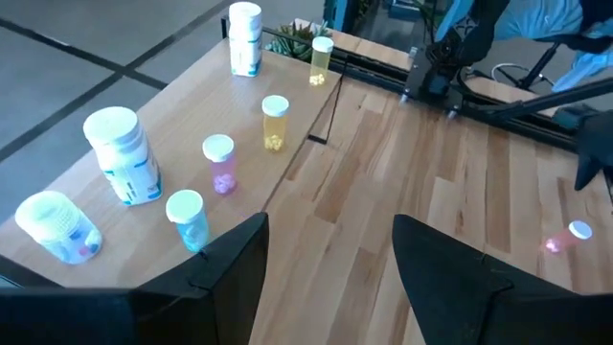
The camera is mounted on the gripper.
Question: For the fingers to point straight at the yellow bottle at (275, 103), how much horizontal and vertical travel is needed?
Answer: Left: 45 millimetres; up: 16 millimetres

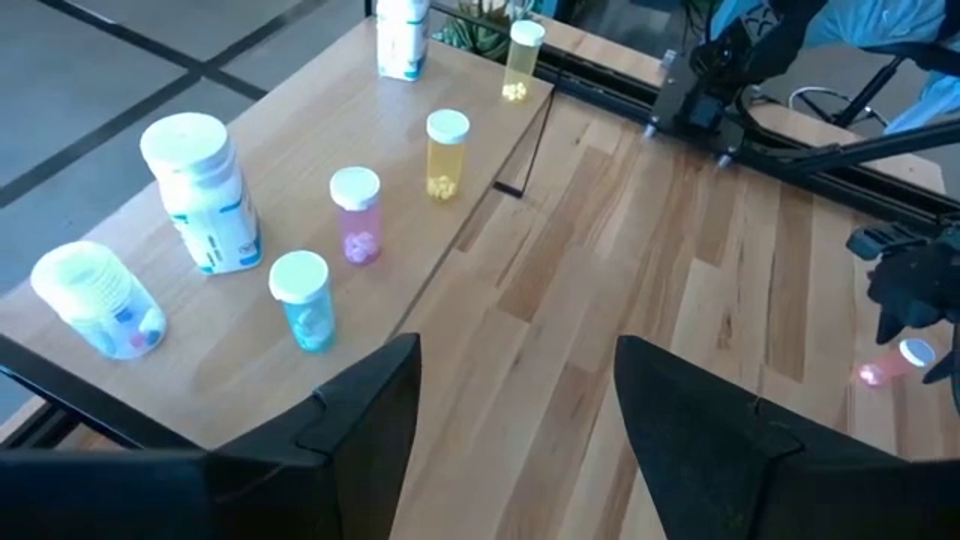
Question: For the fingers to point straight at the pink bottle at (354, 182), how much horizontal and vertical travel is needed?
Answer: Left: 82 millimetres; up: 12 millimetres

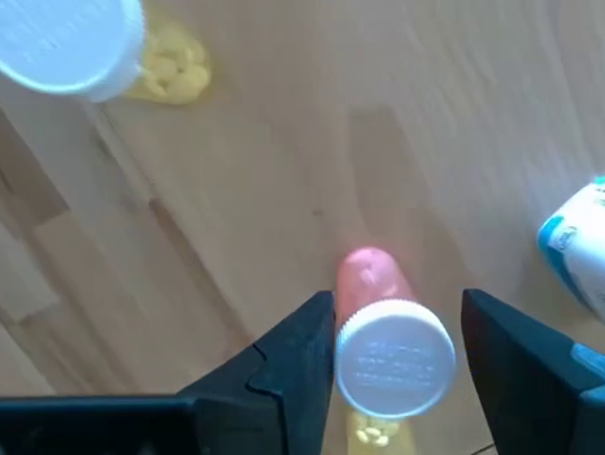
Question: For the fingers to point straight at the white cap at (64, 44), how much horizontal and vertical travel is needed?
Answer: Left: 62 millimetres; up: 61 millimetres

